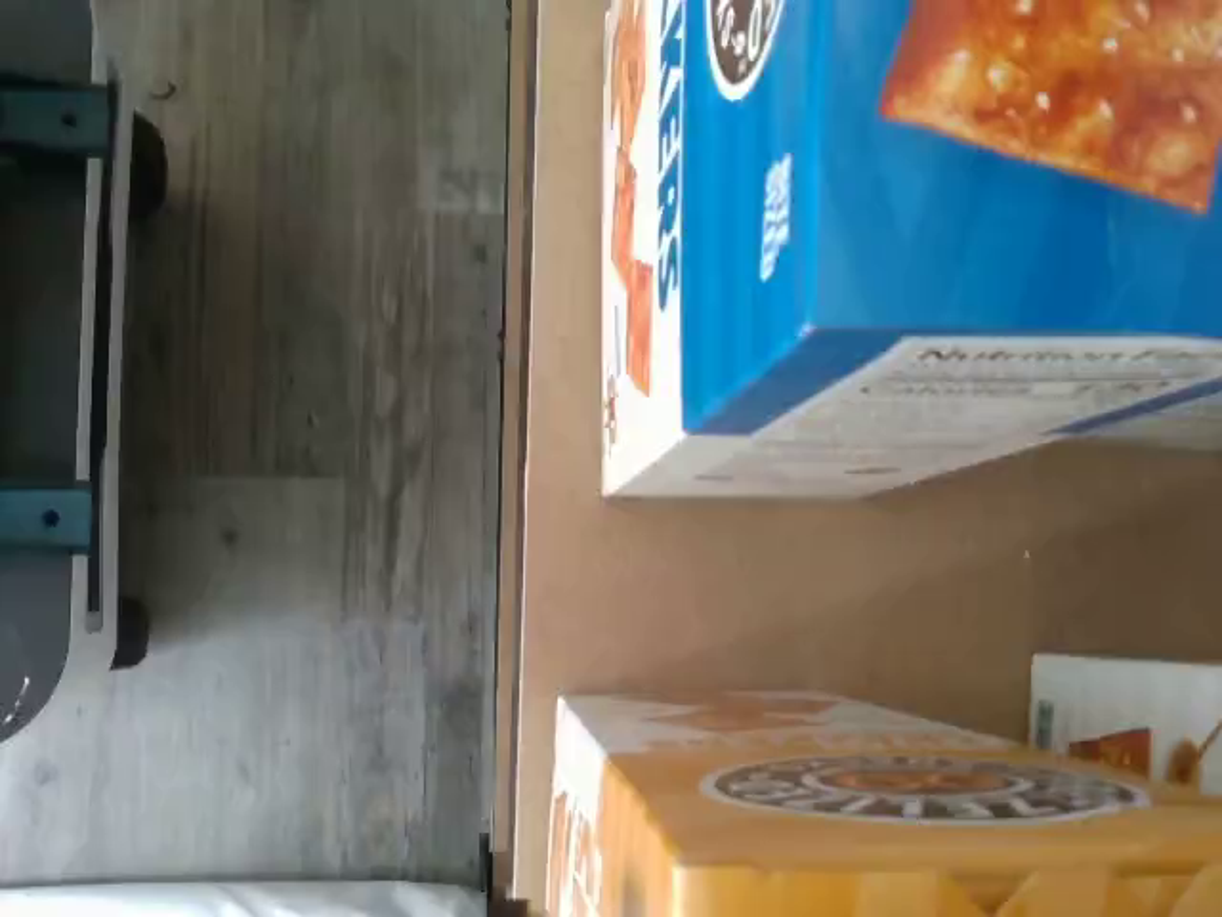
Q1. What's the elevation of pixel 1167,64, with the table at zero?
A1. Approximately 0.216 metres.

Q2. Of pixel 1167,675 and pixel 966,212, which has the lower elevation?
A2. Pixel 1167,675.

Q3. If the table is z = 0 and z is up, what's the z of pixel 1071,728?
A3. Approximately 0.023 metres.

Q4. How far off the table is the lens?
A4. Approximately 0.319 metres.

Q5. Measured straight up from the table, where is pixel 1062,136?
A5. Approximately 0.215 metres.

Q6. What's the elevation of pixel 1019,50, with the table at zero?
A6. Approximately 0.215 metres.

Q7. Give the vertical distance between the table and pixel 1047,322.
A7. Approximately 0.213 metres.

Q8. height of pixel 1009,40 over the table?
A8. Approximately 0.215 metres.

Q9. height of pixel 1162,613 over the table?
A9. Approximately 0.000 metres.

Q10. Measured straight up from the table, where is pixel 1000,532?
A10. Approximately 0.000 metres.

